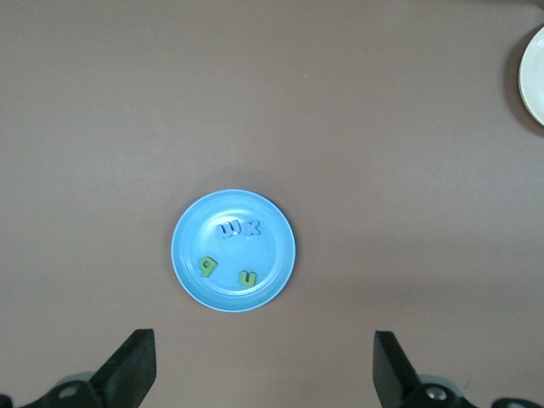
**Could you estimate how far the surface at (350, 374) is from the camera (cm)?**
62.5 cm

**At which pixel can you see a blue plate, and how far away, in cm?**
(185, 250), 61.6 cm

